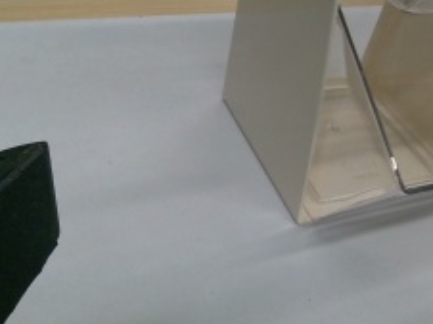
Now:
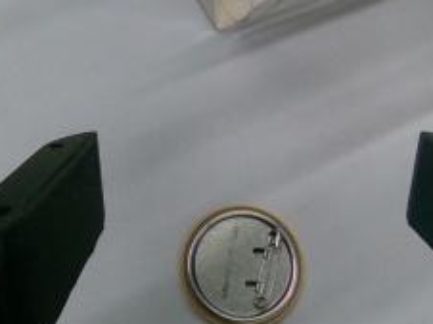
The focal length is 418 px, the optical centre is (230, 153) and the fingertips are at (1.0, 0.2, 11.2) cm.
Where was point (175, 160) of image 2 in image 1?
out of view
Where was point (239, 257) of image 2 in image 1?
out of view
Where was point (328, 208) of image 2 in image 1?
out of view
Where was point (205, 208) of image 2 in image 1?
out of view
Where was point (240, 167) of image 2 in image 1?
out of view
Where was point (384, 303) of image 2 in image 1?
out of view
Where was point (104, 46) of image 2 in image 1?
[207, 224]
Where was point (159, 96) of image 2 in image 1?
[251, 270]
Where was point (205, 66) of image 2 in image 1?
[288, 251]
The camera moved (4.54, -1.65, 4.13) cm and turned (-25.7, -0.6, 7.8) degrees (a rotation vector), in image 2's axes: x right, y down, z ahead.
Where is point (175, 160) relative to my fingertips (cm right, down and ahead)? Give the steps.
Same point in image 1: out of view, so can't triangulate
Depth ≈ 16.9 cm
Right of the camera = (x - centre x) · depth / focal length = (175 - 230) · 16.9 / 418 = -2.2 cm
Down from the camera = (y - centre y) · depth / focal length = (160 - 153) · 16.9 / 418 = 0.3 cm
Offset = (right, down, depth) - fingertips = (-2.2, 0.3, 16.9) - (1.0, 0.2, 11.2) = (-3.2, 0.1, 5.7) cm
Between the fingers? no
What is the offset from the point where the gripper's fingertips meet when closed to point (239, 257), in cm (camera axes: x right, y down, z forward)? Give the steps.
Same point in image 1: out of view, so can't triangulate
Depth ≈ 15.4 cm
Right of the camera = (x - centre x) · depth / focal length = (239 - 230) · 15.4 / 418 = 0.3 cm
Down from the camera = (y - centre y) · depth / focal length = (257 - 153) · 15.4 / 418 = 3.8 cm
Offset = (right, down, depth) - fingertips = (0.3, 3.8, 15.4) - (1.0, 0.2, 11.2) = (-0.7, 3.6, 4.2) cm
Between the fingers? no
